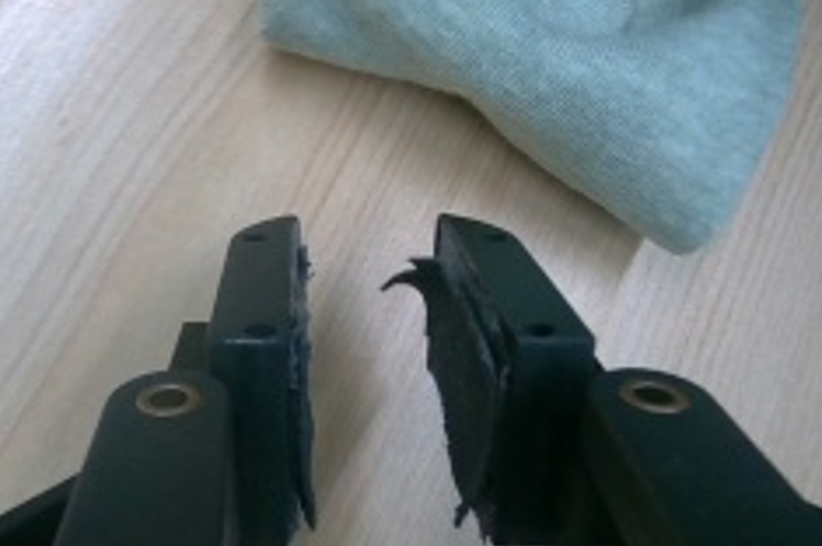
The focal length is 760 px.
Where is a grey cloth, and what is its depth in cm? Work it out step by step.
Pixel: (610, 33)
Edges: (341, 63), (792, 63)
Span in the image = 792 − 341 = 451 px
True span ≈ 7.2 cm
Distance = focal length × true span / span in the image = 760 × 7.2 / 451 = 12.1 cm
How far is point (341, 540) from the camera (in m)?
0.121
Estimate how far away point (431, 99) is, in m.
0.135
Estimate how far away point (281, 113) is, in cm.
13.1
